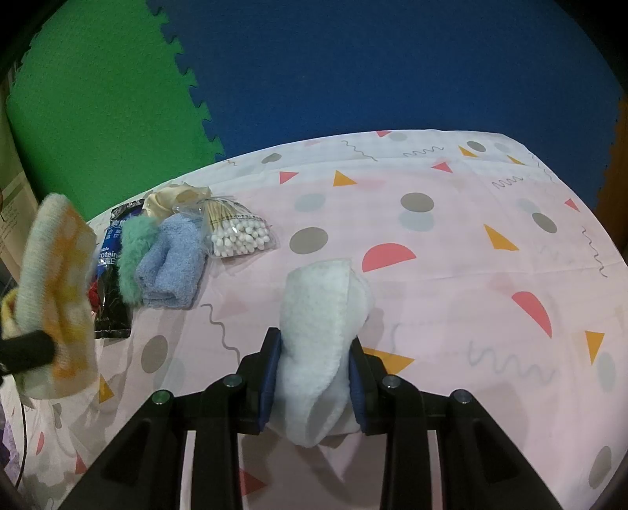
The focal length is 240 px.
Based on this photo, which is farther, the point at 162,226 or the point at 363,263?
the point at 162,226

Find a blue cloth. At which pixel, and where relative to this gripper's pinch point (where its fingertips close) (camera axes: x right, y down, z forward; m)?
(169,267), offset (-0.113, -0.039, 0.039)

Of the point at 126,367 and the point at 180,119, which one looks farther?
the point at 180,119

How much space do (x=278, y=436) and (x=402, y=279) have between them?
0.392ft

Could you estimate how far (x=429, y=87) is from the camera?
0.868 feet

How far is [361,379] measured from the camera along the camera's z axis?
0.261ft

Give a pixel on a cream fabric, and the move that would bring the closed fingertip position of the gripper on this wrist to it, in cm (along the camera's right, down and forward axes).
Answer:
(173, 198), offset (-14.9, -11.4, 9.2)

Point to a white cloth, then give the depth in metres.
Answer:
(318, 314), 0.099 metres

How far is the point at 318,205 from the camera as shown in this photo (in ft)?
0.738

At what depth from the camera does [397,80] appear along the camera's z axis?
268mm

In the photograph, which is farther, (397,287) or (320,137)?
(320,137)

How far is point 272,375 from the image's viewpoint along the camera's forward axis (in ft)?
0.293

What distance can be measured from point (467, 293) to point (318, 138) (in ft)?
1.085

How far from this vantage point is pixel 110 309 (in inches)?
6.42

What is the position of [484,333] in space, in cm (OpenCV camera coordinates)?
(10.1, 3.6, 10.9)

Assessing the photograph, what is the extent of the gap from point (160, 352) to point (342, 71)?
1.368 ft

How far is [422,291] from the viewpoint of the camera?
139 mm

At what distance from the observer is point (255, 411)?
6.7 cm

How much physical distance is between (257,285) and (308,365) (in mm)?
92

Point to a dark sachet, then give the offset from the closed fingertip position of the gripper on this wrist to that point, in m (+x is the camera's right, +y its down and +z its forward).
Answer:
[112,275], offset (-0.188, -0.032, 0.041)

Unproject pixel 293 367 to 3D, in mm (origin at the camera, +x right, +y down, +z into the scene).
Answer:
(-7, 42, 97)
